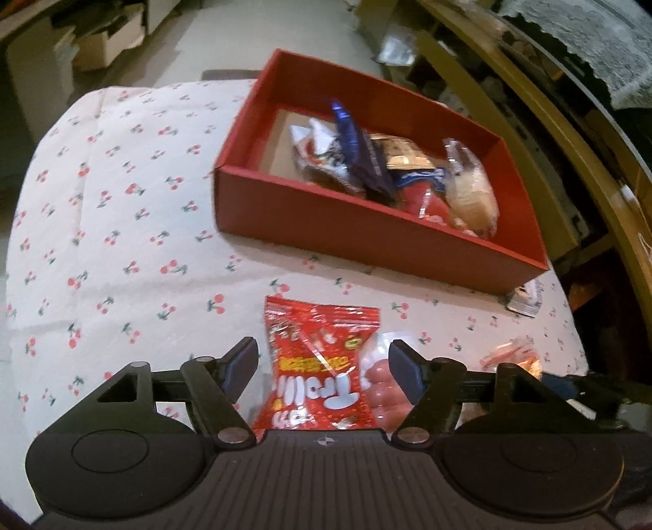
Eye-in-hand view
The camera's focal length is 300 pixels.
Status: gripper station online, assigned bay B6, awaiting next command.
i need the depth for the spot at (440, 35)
57.8 cm.
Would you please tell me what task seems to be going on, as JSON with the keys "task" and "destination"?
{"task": "sorting packaged snacks", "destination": "possibly the red box"}
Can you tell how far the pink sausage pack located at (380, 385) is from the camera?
19.1 cm.
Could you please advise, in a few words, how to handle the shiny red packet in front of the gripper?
Grip gently to avoid crushing it.
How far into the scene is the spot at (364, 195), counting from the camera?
23.2 cm.
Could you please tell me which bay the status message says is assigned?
Bay B6
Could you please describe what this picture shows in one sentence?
A black two-fingered gripper is positioned over a table with a floral cloth, near several packaged snacks and a red box that holds more packets.
